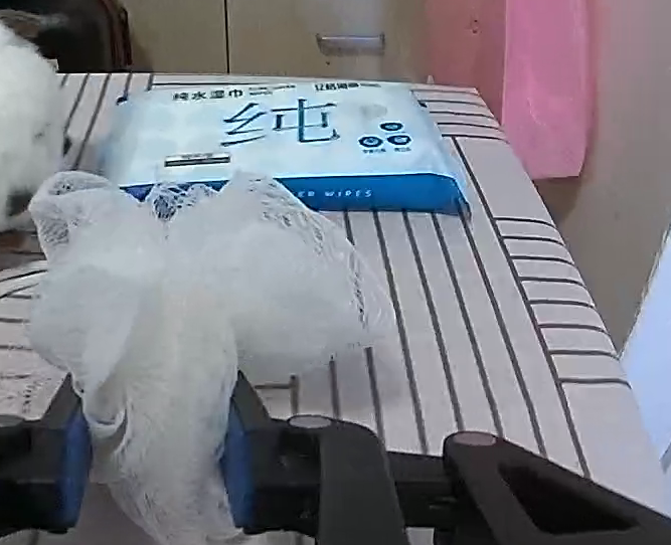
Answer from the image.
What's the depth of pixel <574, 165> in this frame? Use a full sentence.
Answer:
Pixel <574, 165> has a depth from the camera of 629 millimetres.
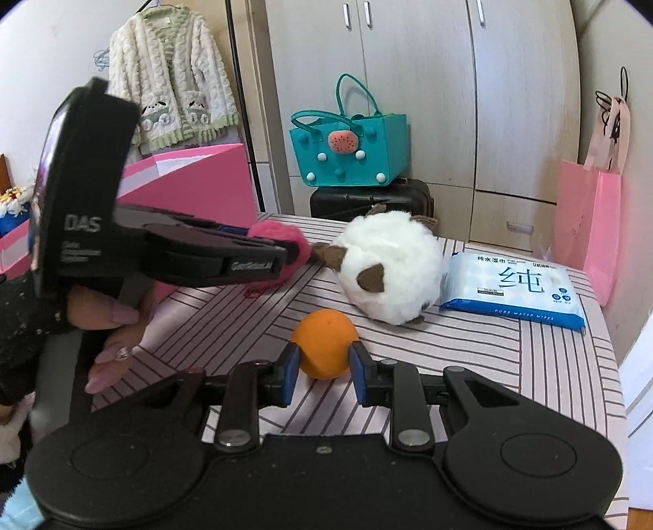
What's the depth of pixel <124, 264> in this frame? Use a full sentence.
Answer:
Pixel <124, 264> has a depth from the camera of 112 millimetres.
